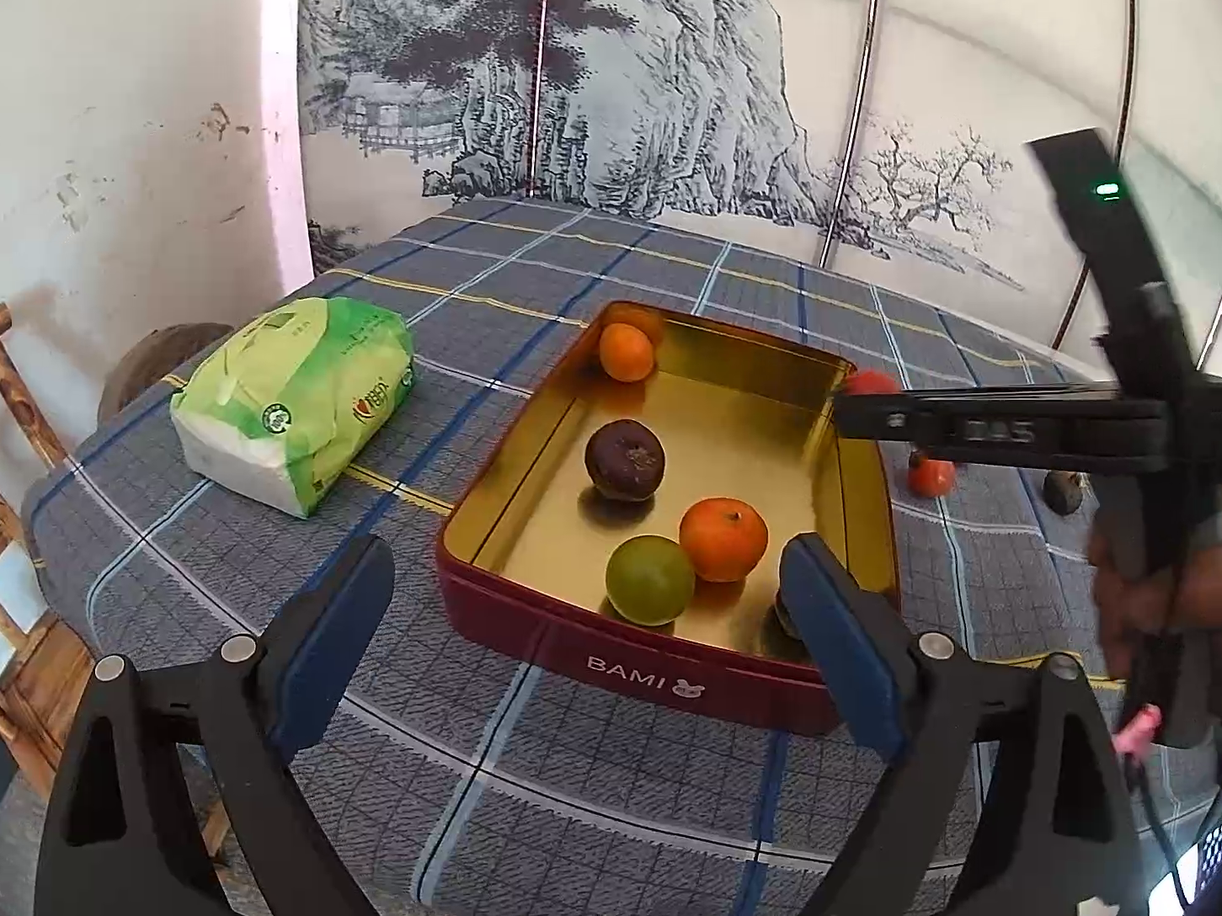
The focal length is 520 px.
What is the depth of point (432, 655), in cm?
18.1
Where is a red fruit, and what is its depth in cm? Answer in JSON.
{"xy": [930, 478], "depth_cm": 27.3}
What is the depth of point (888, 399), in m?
0.178
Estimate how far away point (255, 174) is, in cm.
82.5
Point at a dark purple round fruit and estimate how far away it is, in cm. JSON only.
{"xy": [626, 460], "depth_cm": 25.3}
